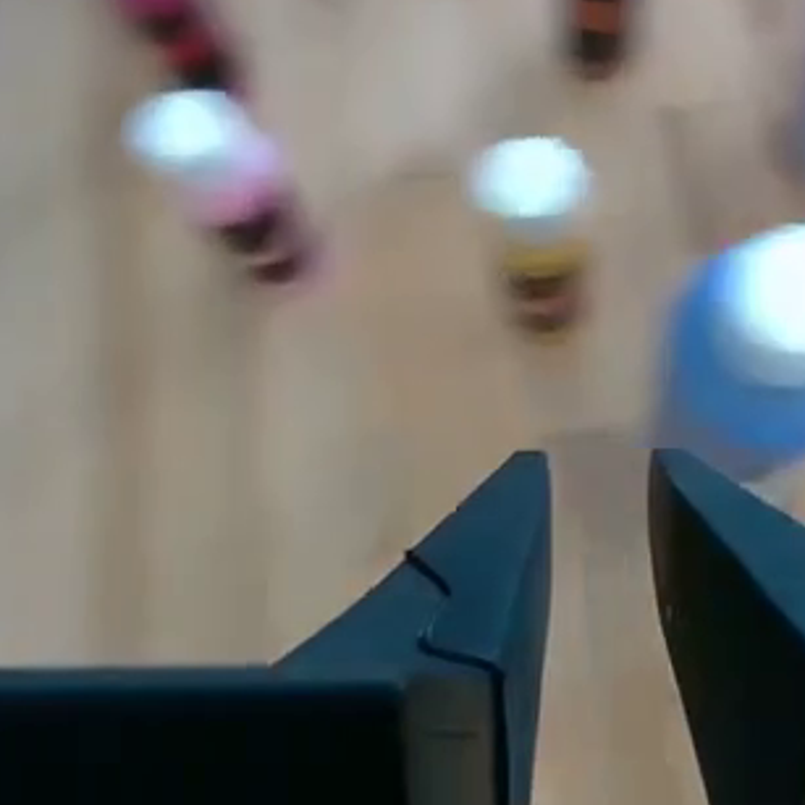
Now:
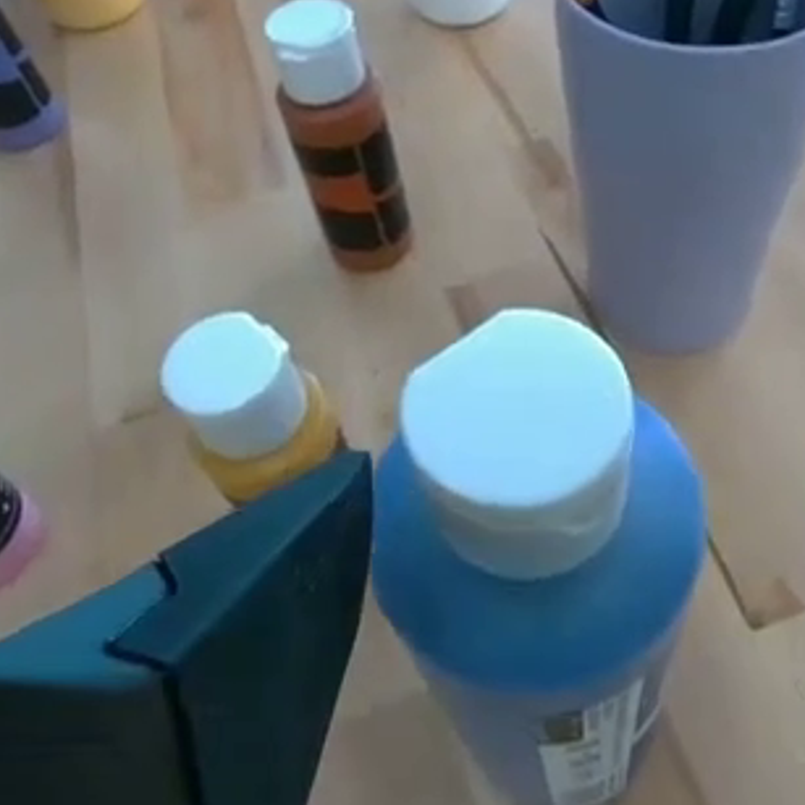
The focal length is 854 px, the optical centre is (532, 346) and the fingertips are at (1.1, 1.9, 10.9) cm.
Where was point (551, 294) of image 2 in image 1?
[752, 125]
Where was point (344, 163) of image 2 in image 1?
out of view
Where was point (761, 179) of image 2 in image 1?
out of view
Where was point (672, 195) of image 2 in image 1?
out of view
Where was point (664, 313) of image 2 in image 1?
out of view
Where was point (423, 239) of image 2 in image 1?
[646, 58]
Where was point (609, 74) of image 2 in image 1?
out of view
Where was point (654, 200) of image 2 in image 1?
out of view
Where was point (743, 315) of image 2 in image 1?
out of view
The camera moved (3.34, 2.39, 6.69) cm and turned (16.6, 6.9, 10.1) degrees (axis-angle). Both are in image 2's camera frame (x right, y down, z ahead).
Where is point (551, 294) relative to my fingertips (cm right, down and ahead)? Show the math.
Match in image 1: (752, 125)
Lens distortion: small
With the camera's turn undone = (752, 125) rotated by (-16.6, -6.9, -10.1) degrees = (621, 354)
Disparity in x = 621 - 551 = 70 px
Pixels from centre = 621 - 532 = 89 px
Depth = (focal length · move right - pixels from centre · move ahead) / disparity = (854 · 3.34 - 89 · 6.69) / 70 = (2852.36 - 595.41) / 70 = 2256.95 / 70 = 32.2 cm
Right of the camera = (x - centre x) · depth / focal length = (551 - 532) · 32.2 / 854 = 0.7 cm
Down from the camera = (y - centre y) · depth / focal length = (294 - 346) · 32.2 / 854 = -2.0 cm
From the fingertips = (right, down, depth) - fingertips = (0.7, -2.0, 32.2) - (1.1, 1.9, 10.9) = (-0.4, -3.9, 21.3) cm
Is that point where the fingertips would close? no
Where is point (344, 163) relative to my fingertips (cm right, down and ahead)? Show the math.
Match in image 1: out of view, so can't triangulate
Estimated depth ≈ 28.2 cm
Right of the camera = (x - centre x) · depth / focal length = (344 - 532) · 28.2 / 854 = -6.2 cm
Down from the camera = (y - centre y) · depth / focal length = (163 - 346) · 28.2 / 854 = -6.0 cm
From the fingertips = (right, down, depth) - fingertips = (-6.2, -6.0, 28.2) - (1.1, 1.9, 10.9) = (-7.3, -7.9, 17.3) cm
Is that point where the fingertips would close? no
